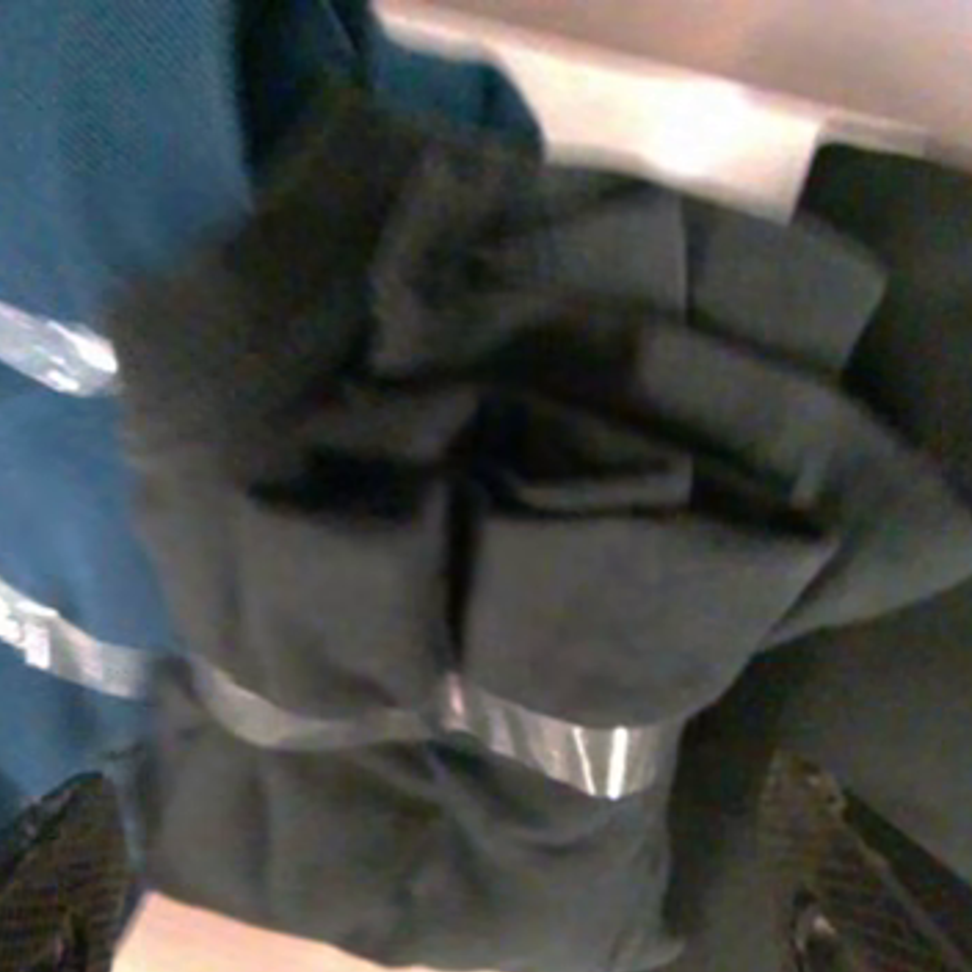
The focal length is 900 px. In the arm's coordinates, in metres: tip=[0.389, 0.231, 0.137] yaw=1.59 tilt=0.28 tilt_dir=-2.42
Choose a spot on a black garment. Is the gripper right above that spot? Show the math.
Black garment: pixel (517, 470)
Spot straight below the gripper: (461, 648)
Gap right in the picture ≈ 0.008 m
Gap up in the picture ≈ 0.028 m
Picture right, in the arm's axes = (cos(yaw), sin(yaw)) = (cos(1.59), sin(1.59)) = (-0.019, 1.000)
Picture up, in the arm's axes = (-sin(yaw), cos(yaw)) = (-1.000, -0.019)
Move = gap right × picture right + gap up × picture up = 0.008 × (-0.019, 1.000) + 0.028 × (-1.000, -0.019) = (-0.028, 0.007) m
Target = tip + move = (0.389, 0.231) + (-0.028, 0.007) = (0.361, 0.238) m
Distance to move = √((-0.028)² + 0.007²) = 0.029 m
Lined up (within 0.02 m)? 0.029 ≥ 0.02, so no
